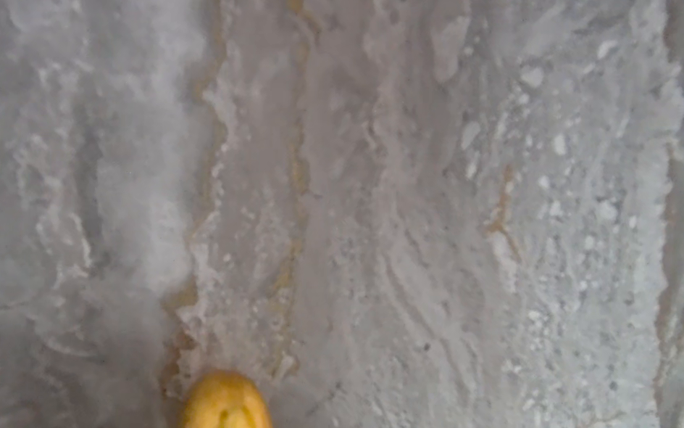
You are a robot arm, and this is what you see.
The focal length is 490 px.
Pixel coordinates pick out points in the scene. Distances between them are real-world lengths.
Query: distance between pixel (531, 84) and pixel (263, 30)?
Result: About 5.6 cm
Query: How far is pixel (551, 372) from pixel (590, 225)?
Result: About 3.3 cm
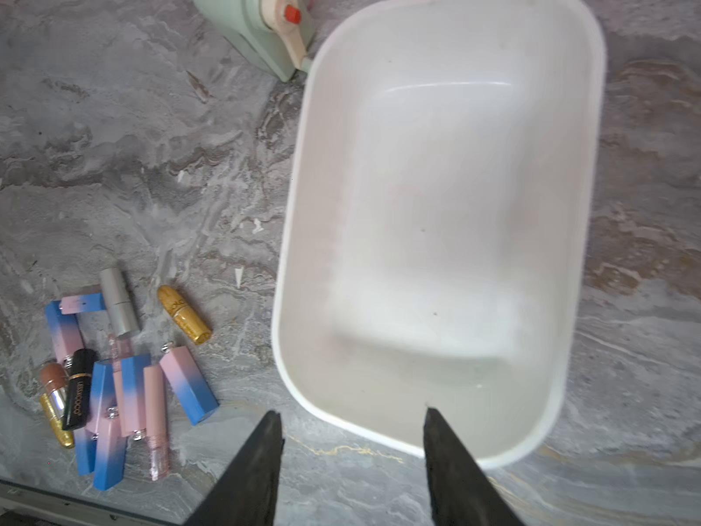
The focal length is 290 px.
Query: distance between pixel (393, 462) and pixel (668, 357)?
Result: About 19.3 cm
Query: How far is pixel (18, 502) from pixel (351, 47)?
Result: About 64.6 cm
